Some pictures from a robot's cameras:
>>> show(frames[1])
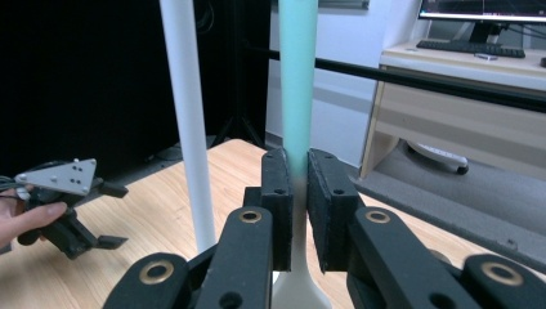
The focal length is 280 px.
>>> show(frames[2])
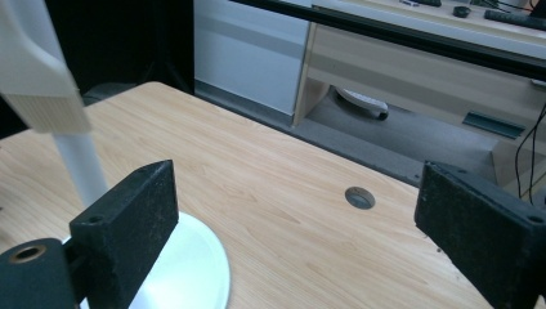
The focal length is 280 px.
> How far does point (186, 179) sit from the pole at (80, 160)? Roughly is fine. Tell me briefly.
About 11 inches, straight-line.
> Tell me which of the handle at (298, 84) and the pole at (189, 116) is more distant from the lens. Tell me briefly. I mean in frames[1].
The pole is farther.
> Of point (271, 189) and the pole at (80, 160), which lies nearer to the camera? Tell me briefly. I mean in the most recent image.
The pole at (80, 160), it seems.
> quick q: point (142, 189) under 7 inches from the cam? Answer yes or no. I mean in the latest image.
Yes
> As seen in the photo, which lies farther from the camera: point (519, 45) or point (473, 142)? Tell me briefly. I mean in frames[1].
I think point (519, 45).
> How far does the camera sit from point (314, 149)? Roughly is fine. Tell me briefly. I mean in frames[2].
Its depth is about 22 inches.
